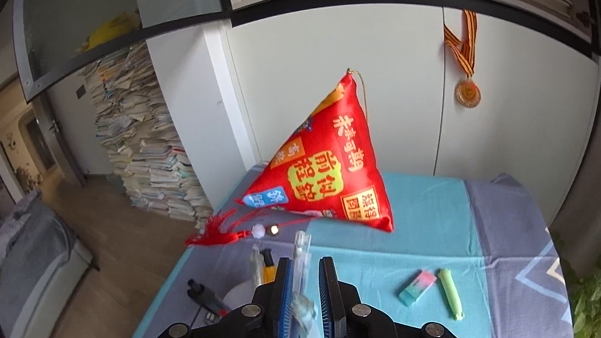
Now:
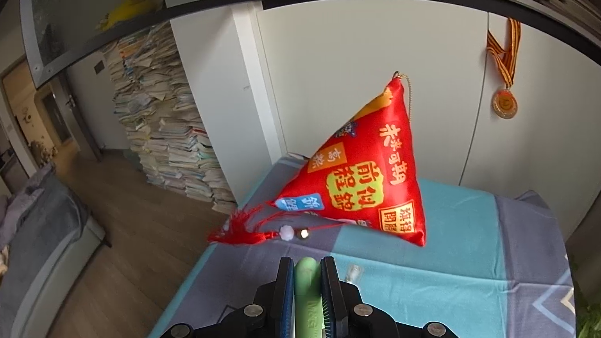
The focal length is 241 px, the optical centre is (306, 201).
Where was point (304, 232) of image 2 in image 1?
[274, 228]
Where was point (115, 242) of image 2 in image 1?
[103, 266]
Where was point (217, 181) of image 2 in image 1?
[198, 199]
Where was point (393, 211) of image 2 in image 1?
[355, 197]
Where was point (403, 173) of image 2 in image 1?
[360, 160]
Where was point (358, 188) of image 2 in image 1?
[318, 178]
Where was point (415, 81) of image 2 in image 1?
[377, 82]
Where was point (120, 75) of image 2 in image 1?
[101, 98]
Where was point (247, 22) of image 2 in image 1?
[218, 40]
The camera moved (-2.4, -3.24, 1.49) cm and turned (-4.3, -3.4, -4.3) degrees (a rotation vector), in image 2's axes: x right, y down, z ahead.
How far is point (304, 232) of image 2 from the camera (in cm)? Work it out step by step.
Same point in image 1: (274, 228)
Lens distortion: small
Without the rotation = (274, 228) rotated by (4.3, 3.4, 4.3) degrees = (287, 208)
Disparity in y = 208 - 232 = -24 px
Pixels from centre = 208 - 201 = 7 px
Depth = (focal length * move down - pixels from centre * move ahead) / disparity = (241 * (-3.24) - 7 * 1.49) / (-24) = (-780.84 - 10.43) / (-24) = -791.27 / (-24) = 33.0 cm
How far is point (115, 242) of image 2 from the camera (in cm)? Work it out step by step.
Same point in image 1: (103, 266)
Lens distortion: too large to triangulate
Depth ~ 112.1 cm
